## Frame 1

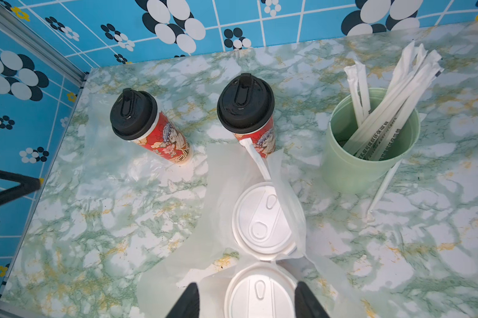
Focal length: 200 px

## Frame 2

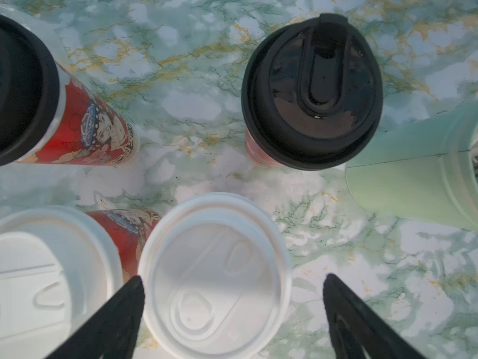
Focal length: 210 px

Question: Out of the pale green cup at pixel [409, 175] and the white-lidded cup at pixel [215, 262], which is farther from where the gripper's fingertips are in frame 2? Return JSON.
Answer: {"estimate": "pale green cup"}

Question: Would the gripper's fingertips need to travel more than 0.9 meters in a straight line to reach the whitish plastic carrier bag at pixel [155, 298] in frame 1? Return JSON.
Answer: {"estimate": false}

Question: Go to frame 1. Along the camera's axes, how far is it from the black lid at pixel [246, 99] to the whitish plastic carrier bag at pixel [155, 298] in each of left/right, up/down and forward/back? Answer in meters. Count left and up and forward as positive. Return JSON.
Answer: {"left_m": 0.184, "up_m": -0.339, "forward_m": 0.124}

